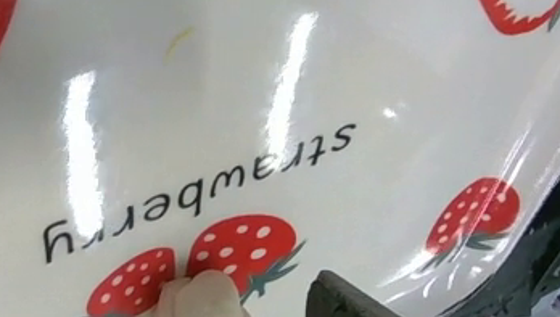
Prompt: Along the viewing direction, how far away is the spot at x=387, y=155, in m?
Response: ~0.260 meters.

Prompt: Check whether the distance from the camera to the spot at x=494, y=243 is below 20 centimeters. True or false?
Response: False.

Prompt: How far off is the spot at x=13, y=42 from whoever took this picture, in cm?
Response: ~13.7 centimeters.

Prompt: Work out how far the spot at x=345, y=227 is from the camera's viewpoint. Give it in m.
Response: ~0.280 meters.

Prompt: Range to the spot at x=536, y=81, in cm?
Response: ~28.8 centimeters.

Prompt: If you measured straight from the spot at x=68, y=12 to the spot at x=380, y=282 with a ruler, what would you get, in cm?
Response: ~23.6 centimeters.

